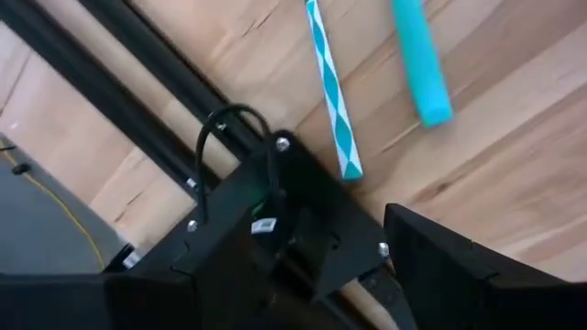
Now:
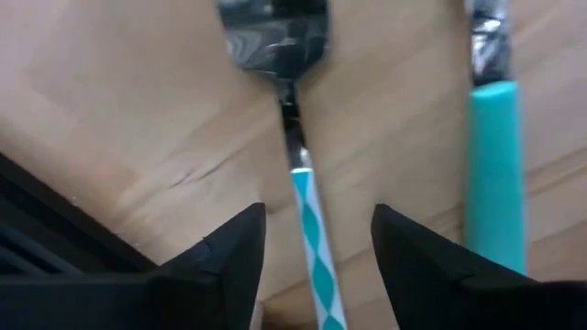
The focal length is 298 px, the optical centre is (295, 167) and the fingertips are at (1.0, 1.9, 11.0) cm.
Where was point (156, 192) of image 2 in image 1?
[234, 42]
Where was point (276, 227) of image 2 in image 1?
[300, 58]
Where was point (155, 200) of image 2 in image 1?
[233, 49]
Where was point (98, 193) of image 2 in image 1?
[202, 50]
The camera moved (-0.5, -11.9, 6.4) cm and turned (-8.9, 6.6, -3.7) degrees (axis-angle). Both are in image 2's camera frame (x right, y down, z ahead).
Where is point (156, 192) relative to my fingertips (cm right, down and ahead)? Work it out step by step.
Match in image 1: (234, 42)
Lens distortion: small
Without the rotation = (234, 42) rotated by (8.9, -6.6, 3.7) degrees = (201, -27)
Disparity in y = -27 − 192 = -219 px
Pixels from centre = -27 − 167 = -194 px
Depth = (focal length × move down − pixels from centre × move ahead) ÷ disparity = (298 × (-11.9) − (-194) × 6.4) ÷ (-219) = (-3546.2 − (-1241.6)) ÷ (-219) = -2304.6 ÷ (-219) = 10.5 cm
Right of the camera = (x − centre x) × depth ÷ focal length = (156 − 295) × 10.5 ÷ 298 = -4.9 cm
Down from the camera = (y − centre y) × depth ÷ focal length = (192 − 167) × 10.5 ÷ 298 = 0.9 cm
Offset = (right, down, depth) − fingertips = (-4.9, 0.9, 10.5) − (1.0, 1.9, 11.0) = (-5.9, -1.0, -0.5) cm
Between the fingers? no
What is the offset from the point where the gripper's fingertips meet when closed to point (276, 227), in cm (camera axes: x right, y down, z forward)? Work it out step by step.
Match in image 1: (300, 58)
Lens distortion: small
Without the rotation = (300, 58) rotated by (8.9, -6.6, 3.7) degrees = (274, 1)
Disparity in y = 1 − 227 = -226 px
Pixels from centre = 1 − 167 = -166 px
Depth = (focal length × move down − pixels from centre × move ahead) ÷ disparity = (298 × (-11.9) − (-166) × 6.4) ÷ (-226) = (-3546.2 − (-1062.4)) ÷ (-226) = -2483.8 ÷ (-226) = 11.0 cm
Right of the camera = (x − centre x) × depth ÷ focal length = (276 − 295) × 11.0 ÷ 298 = -0.7 cm
Down from the camera = (y − centre y) × depth ÷ focal length = (227 − 167) × 11.0 ÷ 298 = 2.2 cm
Offset = (right, down, depth) − fingertips = (-0.7, 2.2, 11.0) − (1.0, 1.9, 11.0) = (-1.7, 0.3, 0.0) cm
Between the fingers? yes
